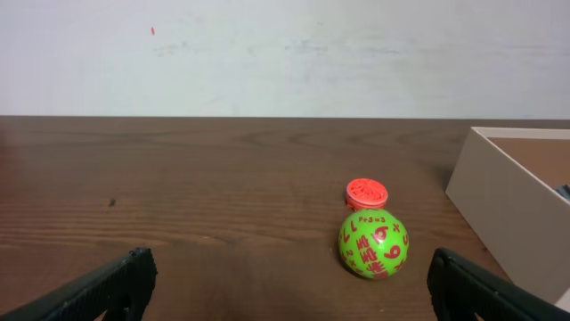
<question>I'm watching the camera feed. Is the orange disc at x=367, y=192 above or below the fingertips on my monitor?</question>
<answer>above</answer>
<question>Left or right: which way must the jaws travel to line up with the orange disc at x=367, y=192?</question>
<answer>right</answer>
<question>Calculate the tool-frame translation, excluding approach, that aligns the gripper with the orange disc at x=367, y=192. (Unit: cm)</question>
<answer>10.2 to the right; 12.5 down</answer>
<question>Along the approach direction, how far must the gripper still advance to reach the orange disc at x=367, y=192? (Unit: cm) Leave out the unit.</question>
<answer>24.2</answer>
